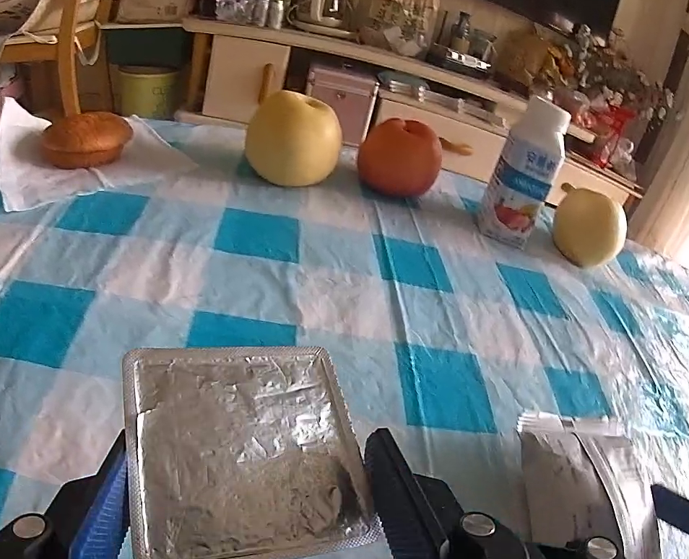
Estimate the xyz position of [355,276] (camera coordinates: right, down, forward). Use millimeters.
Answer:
(7, -2, 288)

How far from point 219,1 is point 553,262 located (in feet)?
3.98

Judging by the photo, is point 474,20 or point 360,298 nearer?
point 360,298

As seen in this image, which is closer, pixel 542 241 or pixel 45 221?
pixel 45 221

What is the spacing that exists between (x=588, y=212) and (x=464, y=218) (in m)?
0.13

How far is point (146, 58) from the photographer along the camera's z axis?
126.2 cm

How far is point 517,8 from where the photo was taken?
137.4cm

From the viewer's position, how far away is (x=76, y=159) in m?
0.30

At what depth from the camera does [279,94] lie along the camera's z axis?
332mm

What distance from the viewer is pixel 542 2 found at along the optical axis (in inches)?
53.02

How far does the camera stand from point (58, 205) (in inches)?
10.56

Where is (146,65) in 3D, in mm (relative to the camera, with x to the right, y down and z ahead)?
(-627, -748, 1279)

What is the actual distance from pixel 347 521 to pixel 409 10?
1448 mm

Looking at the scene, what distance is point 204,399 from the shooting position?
112mm

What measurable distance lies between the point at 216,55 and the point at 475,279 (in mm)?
1231

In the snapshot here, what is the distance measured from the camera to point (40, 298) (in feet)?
0.65

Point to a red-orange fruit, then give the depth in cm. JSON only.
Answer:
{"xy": [401, 154], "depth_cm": 37.1}

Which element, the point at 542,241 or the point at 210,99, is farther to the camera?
the point at 210,99
